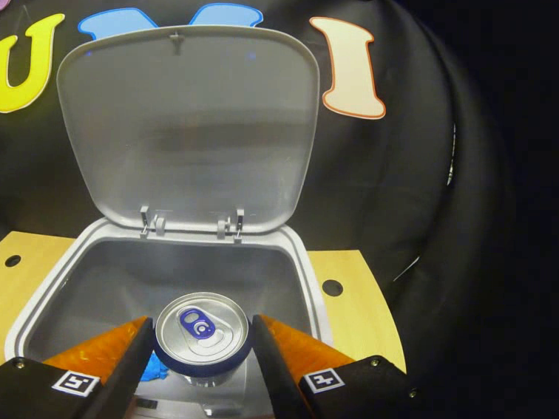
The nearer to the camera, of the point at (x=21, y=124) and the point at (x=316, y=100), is the point at (x=316, y=100).
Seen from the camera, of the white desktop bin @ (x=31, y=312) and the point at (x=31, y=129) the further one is the point at (x=31, y=129).
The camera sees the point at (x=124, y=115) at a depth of 125mm.
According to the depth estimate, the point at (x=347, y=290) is 533mm from the camera.
